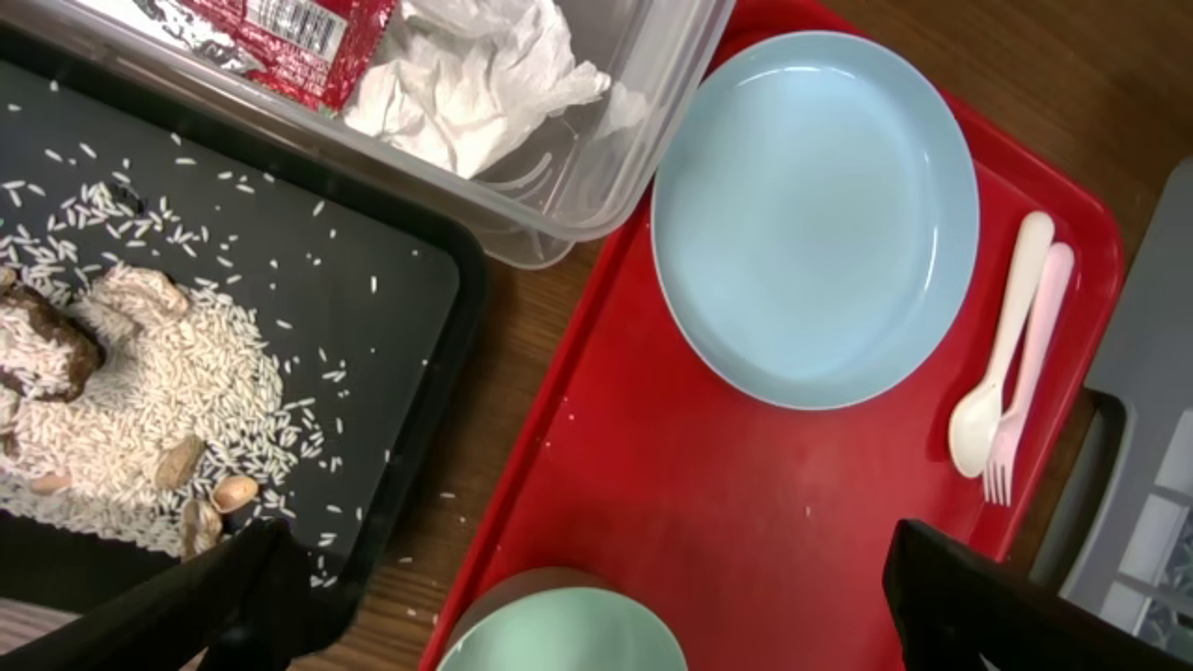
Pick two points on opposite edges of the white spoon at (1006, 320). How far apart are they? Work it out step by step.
Physical span ≈ 15.6 cm
Edge pixels: (959, 470), (1041, 213)
Span in the image = √((1041 - 959)² + (470 - 213)²) = 270 px
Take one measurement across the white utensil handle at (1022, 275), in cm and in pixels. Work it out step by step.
Physical span ≈ 10.2 cm
Edge pixels: (989, 381), (1043, 213)
Span in the image = √((1043 - 989)² + (381 - 213)²) = 176 px
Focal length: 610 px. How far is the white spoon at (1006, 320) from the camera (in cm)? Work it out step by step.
Depth = focal length × physical span / span in the image = 610 × 15.6 / 270 = 35.2 cm
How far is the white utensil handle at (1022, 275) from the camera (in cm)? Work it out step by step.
Depth = focal length × physical span / span in the image = 610 × 10.2 / 176 = 35.4 cm
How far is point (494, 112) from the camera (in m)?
0.25
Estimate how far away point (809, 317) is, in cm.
32.1
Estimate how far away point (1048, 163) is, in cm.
35.5
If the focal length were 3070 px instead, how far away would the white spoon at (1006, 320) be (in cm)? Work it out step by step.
Depth = focal length × physical span / span in the image = 3070 × 15.6 / 270 = 177.4 cm
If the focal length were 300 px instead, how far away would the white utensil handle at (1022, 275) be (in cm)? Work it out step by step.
Depth = focal length × physical span / span in the image = 300 × 10.2 / 176 = 17.4 cm
